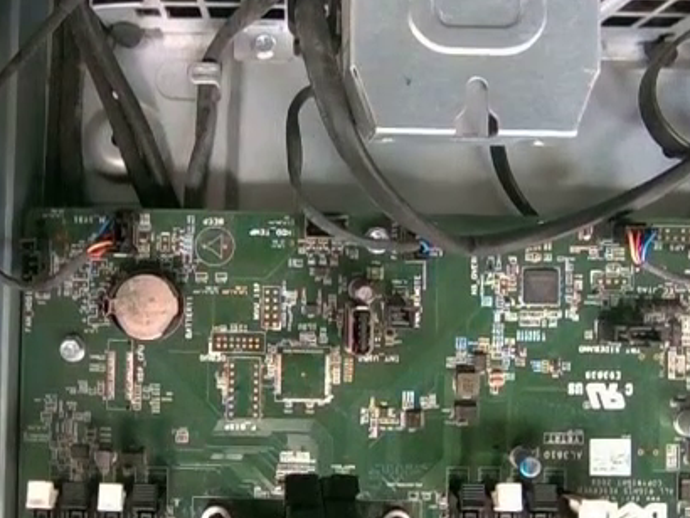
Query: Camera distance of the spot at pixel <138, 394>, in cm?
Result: Estimated at 20.4 centimeters.
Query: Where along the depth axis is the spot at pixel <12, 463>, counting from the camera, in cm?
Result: Maybe 19.8 centimeters.
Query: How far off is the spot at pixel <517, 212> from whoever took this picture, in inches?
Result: About 8.9 inches from the camera.
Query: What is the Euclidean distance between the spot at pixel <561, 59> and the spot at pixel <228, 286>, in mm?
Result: They're about 118 millimeters apart.
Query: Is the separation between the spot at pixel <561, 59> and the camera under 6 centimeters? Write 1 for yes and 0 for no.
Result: 0
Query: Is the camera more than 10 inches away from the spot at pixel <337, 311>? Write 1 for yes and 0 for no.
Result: 0
